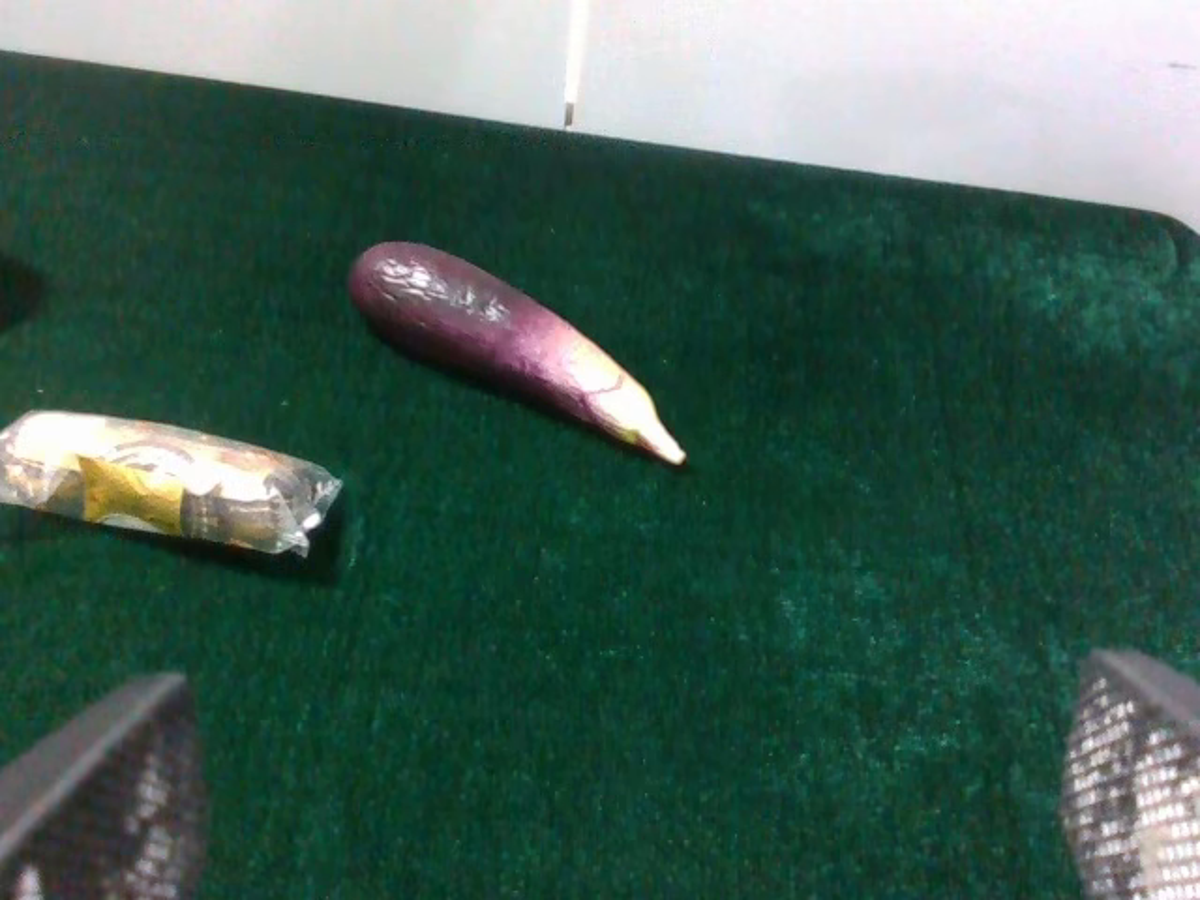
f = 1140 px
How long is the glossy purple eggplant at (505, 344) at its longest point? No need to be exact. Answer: I'd put the glossy purple eggplant at (505, 344) at 0.15 m.
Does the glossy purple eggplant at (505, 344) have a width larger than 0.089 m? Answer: nope
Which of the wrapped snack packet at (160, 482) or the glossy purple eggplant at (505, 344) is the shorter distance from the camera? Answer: the wrapped snack packet
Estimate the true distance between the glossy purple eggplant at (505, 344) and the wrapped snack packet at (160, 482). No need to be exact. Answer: ~0.15 m
